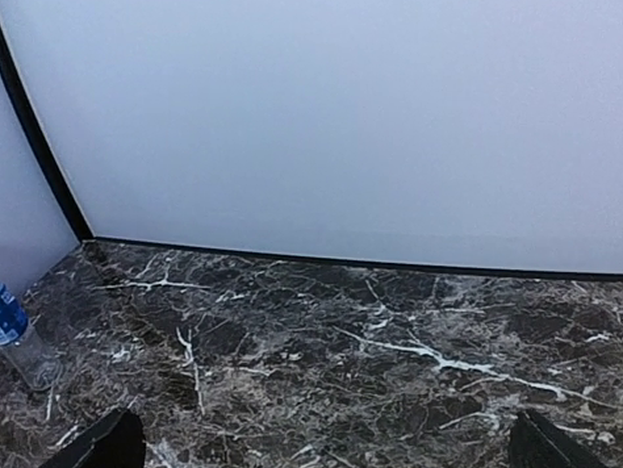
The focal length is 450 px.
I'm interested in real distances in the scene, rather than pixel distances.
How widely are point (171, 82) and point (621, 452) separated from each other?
2.351ft

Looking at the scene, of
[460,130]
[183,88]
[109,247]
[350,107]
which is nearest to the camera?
[460,130]

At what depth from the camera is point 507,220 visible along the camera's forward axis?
52.5cm

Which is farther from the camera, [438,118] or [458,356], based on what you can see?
[438,118]

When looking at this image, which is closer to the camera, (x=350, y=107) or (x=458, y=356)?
(x=458, y=356)

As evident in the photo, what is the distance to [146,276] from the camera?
0.746 metres

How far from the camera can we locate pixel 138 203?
829mm

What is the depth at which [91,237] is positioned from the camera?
993mm

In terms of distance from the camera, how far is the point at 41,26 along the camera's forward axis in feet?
2.221

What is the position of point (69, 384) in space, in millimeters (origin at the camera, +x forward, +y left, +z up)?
(555, 345, -217)

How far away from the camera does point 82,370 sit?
576 mm

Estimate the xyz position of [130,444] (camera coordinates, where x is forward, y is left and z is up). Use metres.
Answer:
(0.091, 0.042, -0.049)

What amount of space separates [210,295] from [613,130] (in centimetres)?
57.7

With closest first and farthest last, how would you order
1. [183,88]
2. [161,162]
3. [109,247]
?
[183,88] < [161,162] < [109,247]

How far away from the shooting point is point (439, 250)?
0.595 m

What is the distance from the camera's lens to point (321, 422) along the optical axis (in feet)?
1.414

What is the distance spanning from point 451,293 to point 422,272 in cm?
5.9

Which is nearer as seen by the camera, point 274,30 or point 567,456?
point 567,456

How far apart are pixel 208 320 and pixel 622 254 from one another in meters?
0.560

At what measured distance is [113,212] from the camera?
0.889 m

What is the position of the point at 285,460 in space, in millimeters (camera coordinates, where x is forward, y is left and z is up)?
(401, 26, -221)

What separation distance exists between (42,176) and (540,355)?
1.006 meters

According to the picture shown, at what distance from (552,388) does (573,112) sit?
0.948 ft
